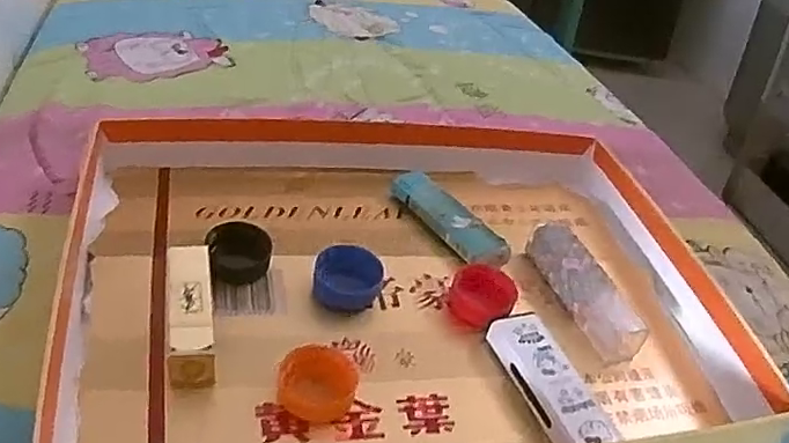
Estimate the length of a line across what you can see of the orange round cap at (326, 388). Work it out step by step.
Real size ≈ 3.1 cm
Opposite edges: (280, 365), (353, 402)
Size in the image = √((353 - 280)² + (402 - 365)²) = 82 px
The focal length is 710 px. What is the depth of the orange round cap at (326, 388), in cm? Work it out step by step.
Distance from the camera = focal length · real size / size in the image = 710 · 3.1 / 82 = 26.8 cm
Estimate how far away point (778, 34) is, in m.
1.434
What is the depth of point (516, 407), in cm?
27.9
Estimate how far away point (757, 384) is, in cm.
27.7
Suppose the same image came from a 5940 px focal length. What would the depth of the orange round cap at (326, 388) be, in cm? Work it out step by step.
Distance from the camera = focal length · real size / size in the image = 5940 · 3.1 / 82 = 224.6 cm
